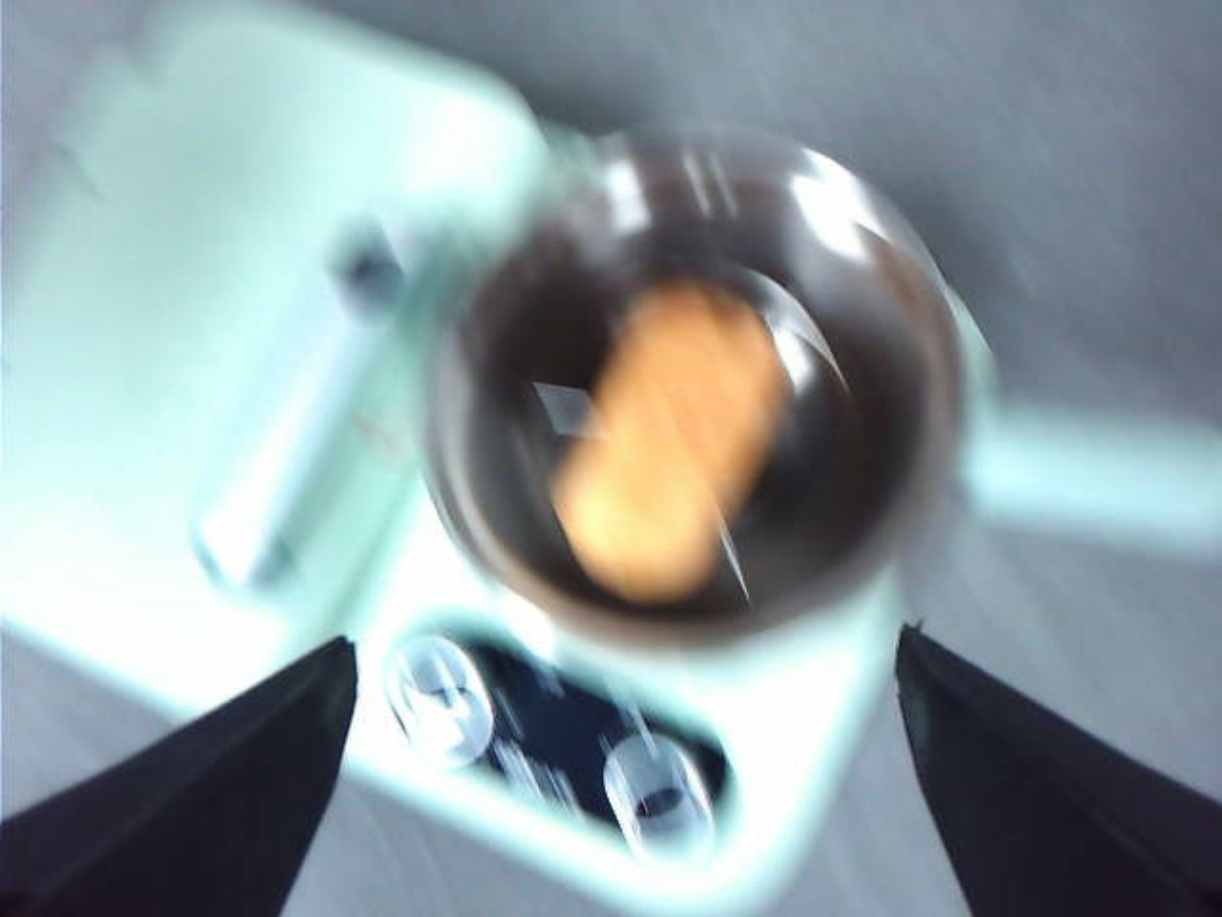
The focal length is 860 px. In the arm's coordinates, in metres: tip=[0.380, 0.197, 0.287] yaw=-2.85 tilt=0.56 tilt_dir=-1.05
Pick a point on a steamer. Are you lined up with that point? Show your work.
Steamer: at (688, 402)
Spot straight below the gripper: (684, 637)
Error right in the image ≈ 0.001 m
Error up in the image ≈ 0.066 m
Image right, in the arm's axes = (cos(yaw), sin(yaw)) = (cos(-2.85), sin(-2.85)) = (-0.958, -0.287)
Image up, in the arm's axes = (-sin(yaw), cos(yaw)) = (0.287, -0.958)
Move = error right × image right + error up × image up = 0.001 × (-0.958, -0.287) + 0.066 × (0.287, -0.958) = (0.018, -0.064) m
Goal = tip + move = (0.380, 0.197) + (0.018, -0.064) = (0.398, 0.133) m
Distance to move = √(0.018² + (-0.064)²) = 0.066 m
Lined up (within 0.02 m)? 0.066 ≥ 0.02, so no
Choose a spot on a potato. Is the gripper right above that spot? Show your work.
Potato: at (667, 461)
Spot straight below the gripper: (684, 637)
Error right in the image ≈ -0.005 m
Error up in the image ≈ 0.049 m
Image right, in the arm's axes = (cos(yaw), sin(yaw)) = (cos(-2.85), sin(-2.85)) = (-0.958, -0.287)
Image up, in the arm's axes = (-sin(yaw), cos(yaw)) = (0.287, -0.958)
Move = error right × image right + error up × image up = -0.005 × (-0.958, -0.287) + 0.049 × (0.287, -0.958) = (0.019, -0.046) m
Goal = tip + move = (0.380, 0.197) + (0.019, -0.046) = (0.399, 0.151) m
Distance to move = √(0.019² + (-0.046)²) = 0.050 m
Lined up (within 0.02 m)? 0.050 ≥ 0.02, so no
